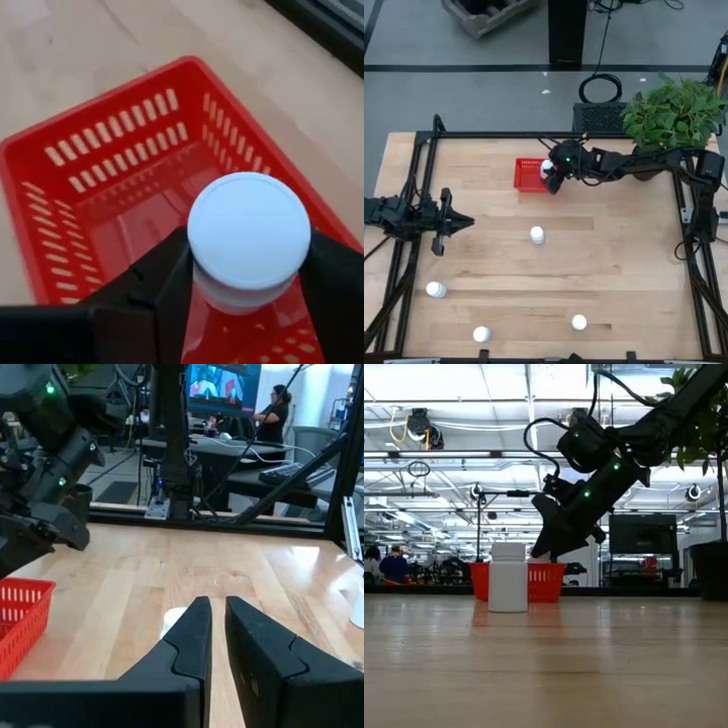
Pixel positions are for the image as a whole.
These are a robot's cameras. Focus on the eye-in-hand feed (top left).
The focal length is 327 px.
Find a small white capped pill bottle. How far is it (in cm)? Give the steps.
Position in the image: (249, 241)
Edges: (240, 172), (260, 308)
Span in the image = sqrt((260 - 240)**2 + (308 - 172)**2) = 137 px
True span ~ 4.1 cm
Depth = focal length * true span / span in the image = 327 * 4.1 / 137 = 9.8 cm
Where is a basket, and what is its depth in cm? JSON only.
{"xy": [88, 172], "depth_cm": 18.7}
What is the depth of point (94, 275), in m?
0.167
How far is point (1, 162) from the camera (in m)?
0.150
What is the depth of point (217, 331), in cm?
15.9
